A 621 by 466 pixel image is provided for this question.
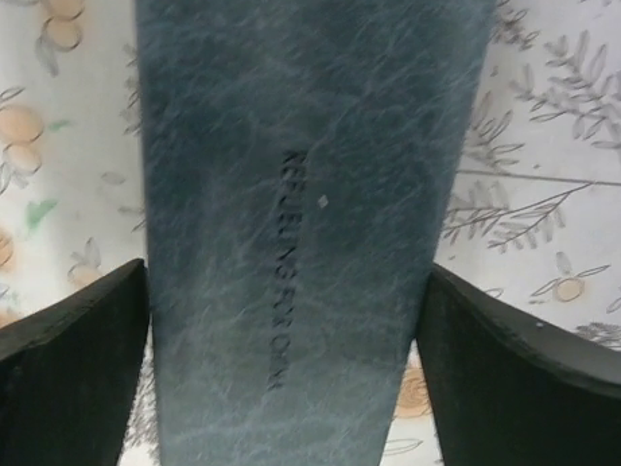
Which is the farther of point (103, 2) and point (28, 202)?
point (28, 202)

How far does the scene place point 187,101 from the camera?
0.100 metres

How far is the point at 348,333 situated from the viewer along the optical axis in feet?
0.434

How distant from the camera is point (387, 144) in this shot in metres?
0.107

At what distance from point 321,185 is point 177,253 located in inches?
1.41

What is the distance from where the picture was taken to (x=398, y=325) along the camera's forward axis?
133mm

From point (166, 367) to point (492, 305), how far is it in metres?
0.080

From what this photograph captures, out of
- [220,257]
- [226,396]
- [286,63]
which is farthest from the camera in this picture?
[226,396]

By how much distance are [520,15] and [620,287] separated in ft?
0.321

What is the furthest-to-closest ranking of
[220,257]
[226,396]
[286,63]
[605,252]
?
[605,252]
[226,396]
[220,257]
[286,63]

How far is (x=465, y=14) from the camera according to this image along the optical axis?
0.095 meters

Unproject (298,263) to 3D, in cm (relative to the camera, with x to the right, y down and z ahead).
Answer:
(-0.3, 0.7, 12.0)

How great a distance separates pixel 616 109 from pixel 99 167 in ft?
0.465

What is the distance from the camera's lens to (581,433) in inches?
2.61

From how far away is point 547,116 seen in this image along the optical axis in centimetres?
14.3

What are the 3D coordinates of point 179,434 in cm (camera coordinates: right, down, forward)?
(-3.6, 5.5, 14.6)

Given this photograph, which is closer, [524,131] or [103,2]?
[103,2]

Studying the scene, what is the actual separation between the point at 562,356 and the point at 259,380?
0.078 metres

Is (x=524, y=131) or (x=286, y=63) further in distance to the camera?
(x=524, y=131)

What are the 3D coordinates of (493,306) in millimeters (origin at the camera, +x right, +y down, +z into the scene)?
(36, 14, 108)

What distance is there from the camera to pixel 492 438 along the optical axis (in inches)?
3.70

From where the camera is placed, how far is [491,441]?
0.095 metres

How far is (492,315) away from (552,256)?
7.9 centimetres
